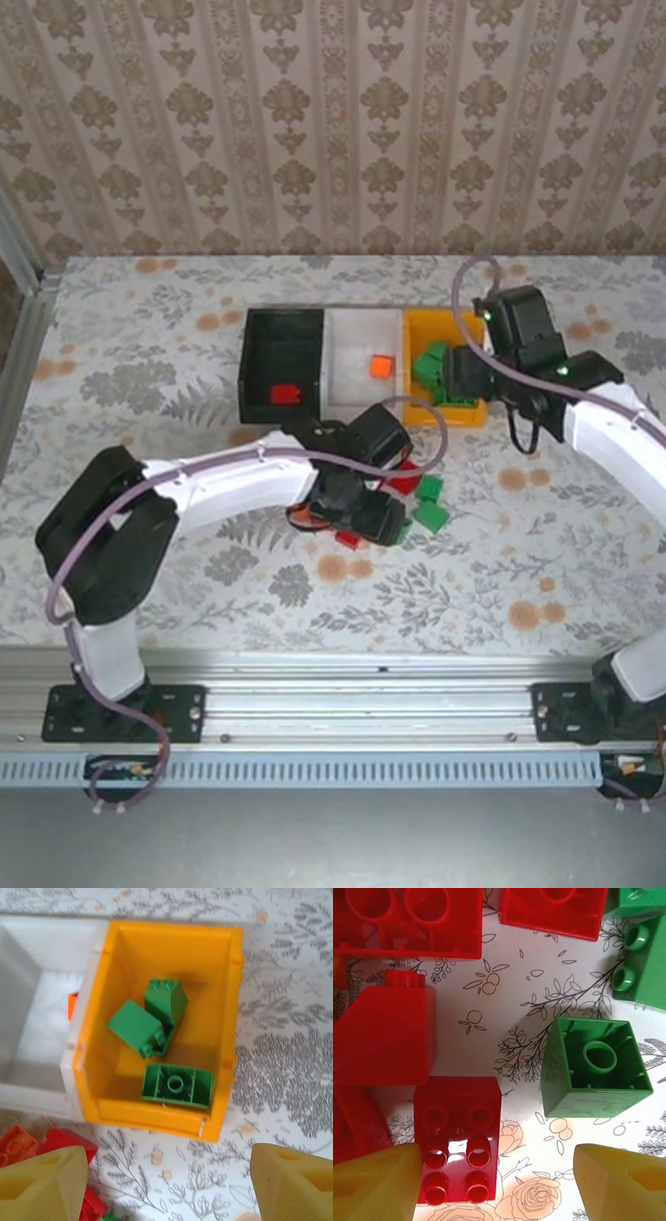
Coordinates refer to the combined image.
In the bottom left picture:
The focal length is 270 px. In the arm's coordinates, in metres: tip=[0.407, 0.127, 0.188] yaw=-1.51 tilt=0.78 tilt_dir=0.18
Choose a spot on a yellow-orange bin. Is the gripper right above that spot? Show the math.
Yellow-orange bin: pixel (170, 950)
Going straight down, the gripper lands at: (188, 1152)
Offset right in the picture ≈ -0.008 m
Offset up in the picture ≈ 0.180 m
Picture right, in the arm's axes = (cos(yaw), sin(yaw)) = (cos(-1.51), sin(-1.51)) = (0.061, -0.998)
Picture up, in the arm's axes = (-sin(yaw), cos(yaw)) = (0.998, 0.061)
Move = offset right × picture right + offset up × picture up = -0.008 × (0.061, -0.998) + 0.180 × (0.998, 0.061) = (0.179, 0.019) m
New position = tip + move = (0.407, 0.127) + (0.179, 0.019) = (0.586, 0.146) m
Distance to move = √(0.179² + 0.019²) = 0.180 m
Lined up (within 0.02 m)? 0.180 ≥ 0.02, so no
